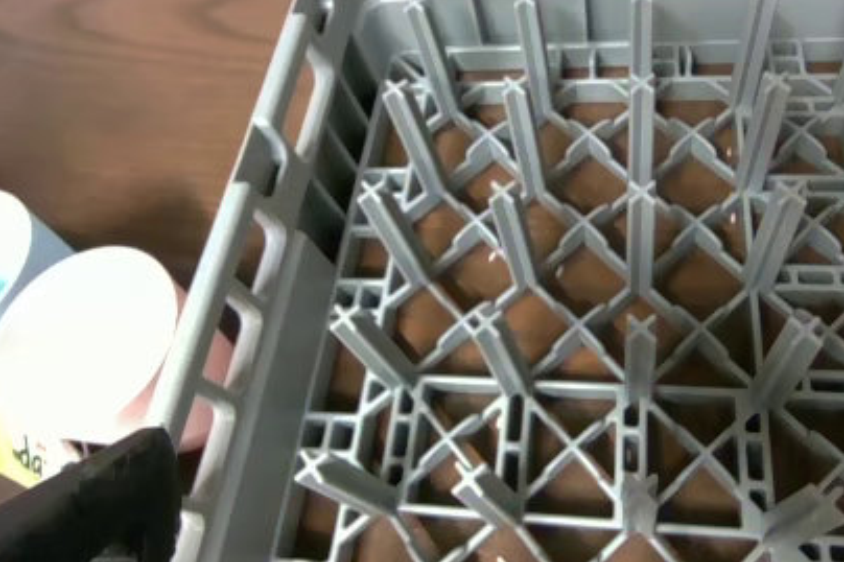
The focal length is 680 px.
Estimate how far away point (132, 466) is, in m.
0.083
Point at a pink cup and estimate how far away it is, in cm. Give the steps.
Pixel: (82, 335)
Endpoints: (50, 435), (113, 247)
Apparent span = √((113 - 50)² + (435 - 247)²) = 198 px
True span ≈ 7.6 cm
Depth = focal length · true span / apparent span = 680 · 7.6 / 198 = 26.1 cm
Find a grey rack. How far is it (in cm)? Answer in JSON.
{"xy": [667, 40], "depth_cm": 38.0}
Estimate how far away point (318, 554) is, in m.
0.286
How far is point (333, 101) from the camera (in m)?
0.349
